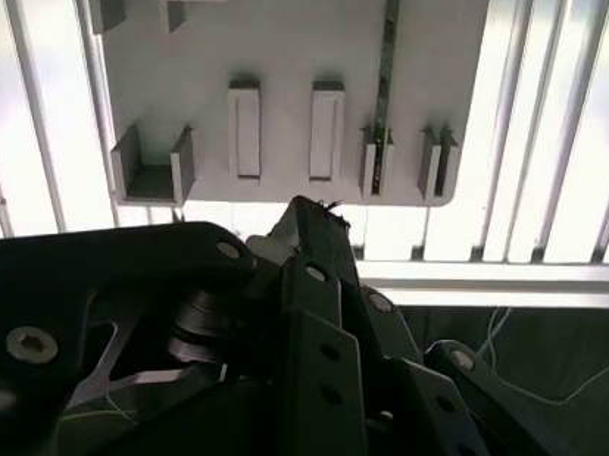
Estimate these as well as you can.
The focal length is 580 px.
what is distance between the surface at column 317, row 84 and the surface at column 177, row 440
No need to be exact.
11 in
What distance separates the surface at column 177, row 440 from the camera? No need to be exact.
3 in
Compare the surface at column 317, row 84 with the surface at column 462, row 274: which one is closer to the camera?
the surface at column 317, row 84
